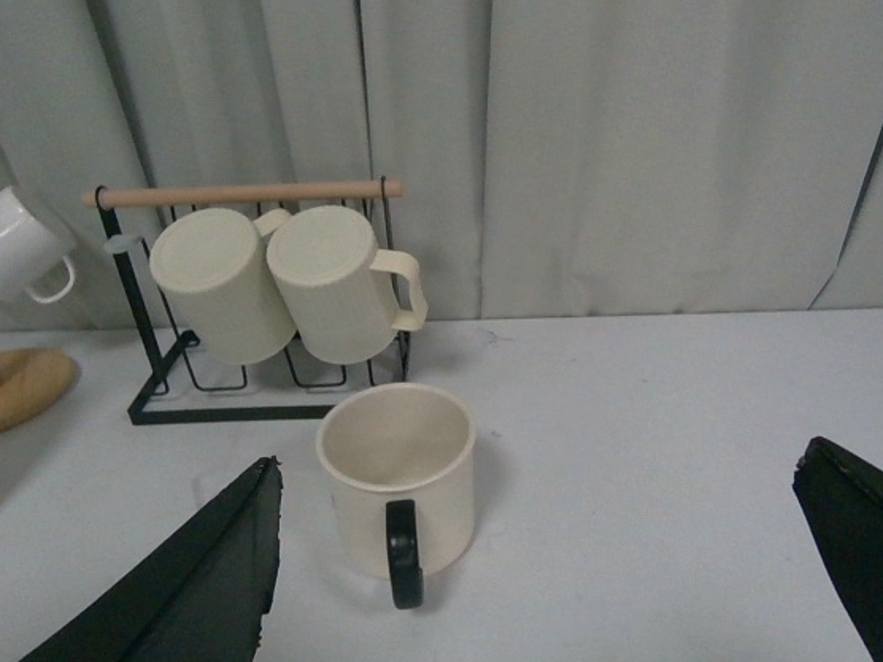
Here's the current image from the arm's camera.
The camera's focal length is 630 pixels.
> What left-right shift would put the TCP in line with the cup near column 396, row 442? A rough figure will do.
6 cm left
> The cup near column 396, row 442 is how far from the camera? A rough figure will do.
44 cm
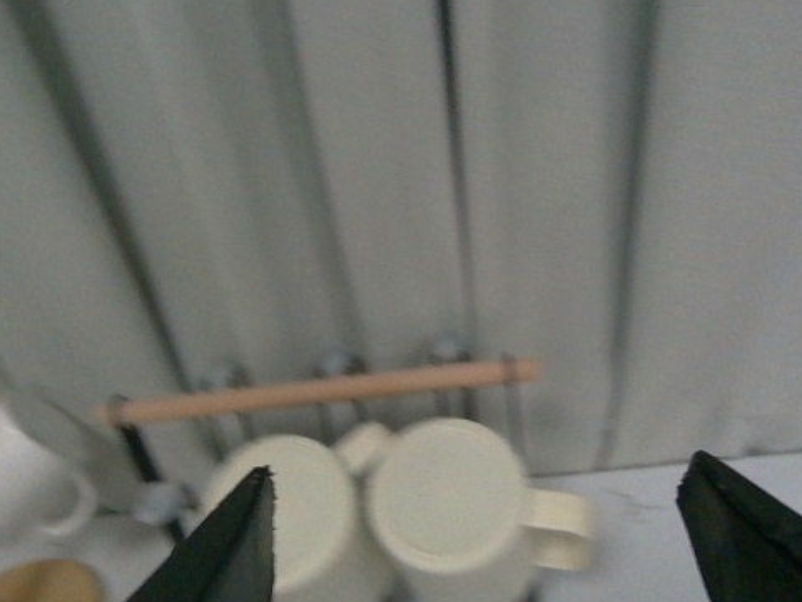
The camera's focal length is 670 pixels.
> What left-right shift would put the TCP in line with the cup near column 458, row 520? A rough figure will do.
2 cm right
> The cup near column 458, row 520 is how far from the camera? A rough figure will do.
30 cm
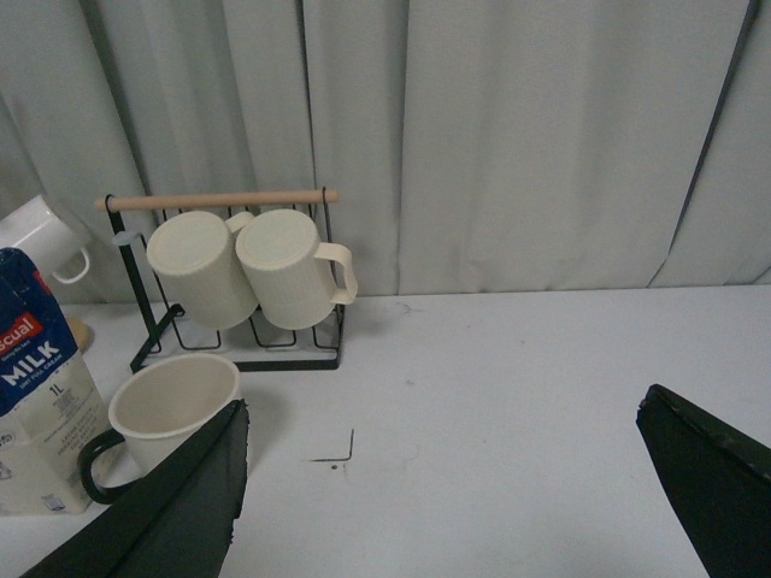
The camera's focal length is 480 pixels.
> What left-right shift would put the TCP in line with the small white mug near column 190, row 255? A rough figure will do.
18 cm left
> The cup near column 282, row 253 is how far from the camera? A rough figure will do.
43 cm
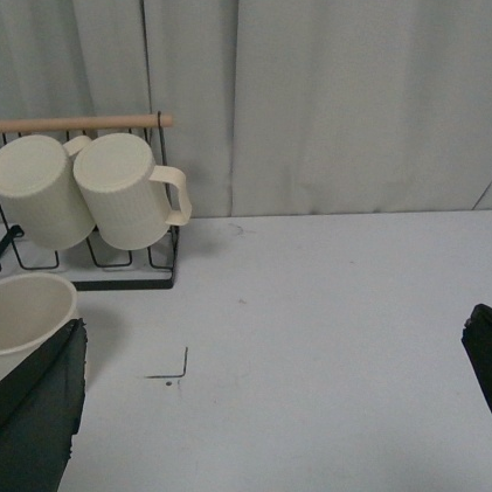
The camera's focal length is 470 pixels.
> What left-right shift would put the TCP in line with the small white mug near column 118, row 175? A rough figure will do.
10 cm left
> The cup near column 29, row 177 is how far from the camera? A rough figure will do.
43 cm
